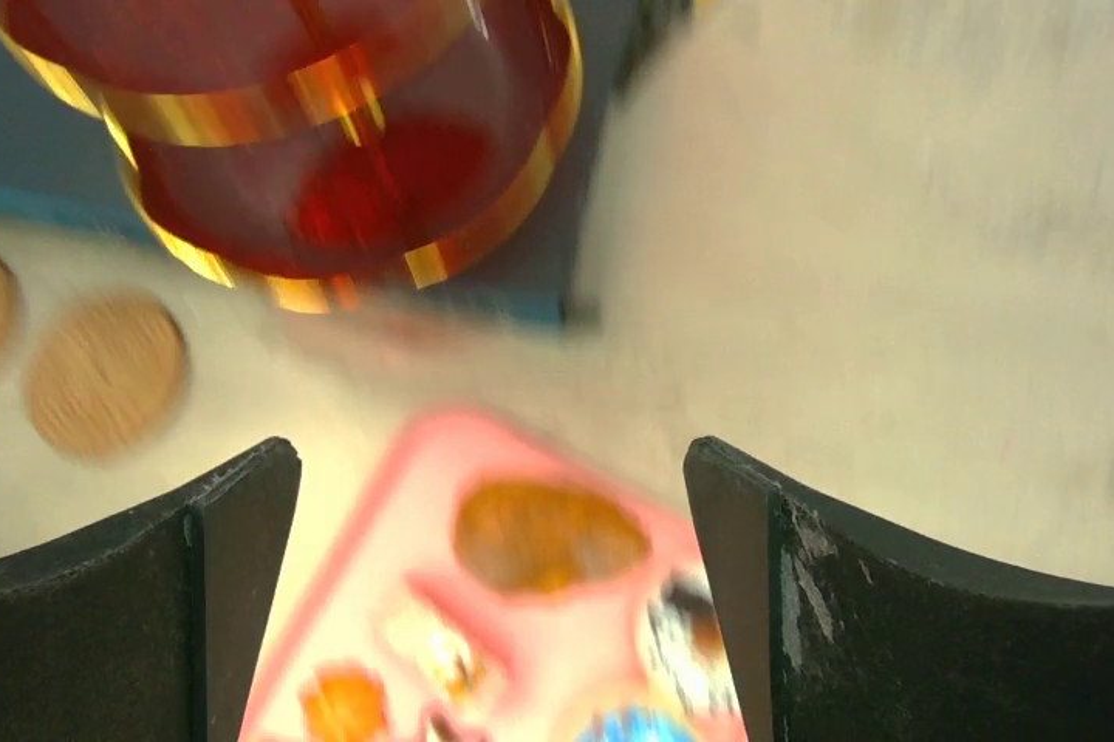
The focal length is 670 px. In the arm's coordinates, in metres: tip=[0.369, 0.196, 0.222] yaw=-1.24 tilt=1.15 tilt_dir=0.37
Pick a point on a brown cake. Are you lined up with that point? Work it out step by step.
Brown cake: pixel (546, 540)
Going straight down, the gripper lands at: (531, 511)
Offset right in the picture ≈ 0.008 m
Offset up in the picture ≈ -0.014 m
Picture right, in the arm's axes = (cos(yaw), sin(yaw)) = (cos(-1.24), sin(-1.24)) = (0.325, -0.946)
Picture up, in the arm's axes = (-sin(yaw), cos(yaw)) = (0.946, 0.325)
Move = offset right × picture right + offset up × picture up = 0.008 × (0.325, -0.946) + (-0.014) × (0.946, 0.325) = (-0.011, -0.012) m
Target = tip + move = (0.369, 0.196) + (-0.011, -0.012) = (0.358, 0.184) m
Distance to move = √((-0.011)² + (-0.012)²) = 0.016 m
Lined up (within 0.02 m)? 0.016 < 0.02, so yes
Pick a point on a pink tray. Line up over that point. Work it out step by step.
Pink tray: pixel (560, 645)
Going straight down, the gripper lands at: (531, 511)
Offset right in the picture ≈ 0.013 m
Offset up in the picture ≈ -0.066 m
Picture right, in the arm's axes = (cos(yaw), sin(yaw)) = (cos(-1.24), sin(-1.24)) = (0.325, -0.946)
Picture up, in the arm's axes = (-sin(yaw), cos(yaw)) = (0.946, 0.325)
Move = offset right × picture right + offset up × picture up = 0.013 × (0.325, -0.946) + (-0.066) × (0.946, 0.325) = (-0.058, -0.034) m
Target = tip + move = (0.369, 0.196) + (-0.058, -0.034) = (0.311, 0.162) m
Distance to move = √((-0.058)² + (-0.034)²) = 0.067 m
Lined up before moving (within 0.02 m)? 0.067 ≥ 0.02, so no
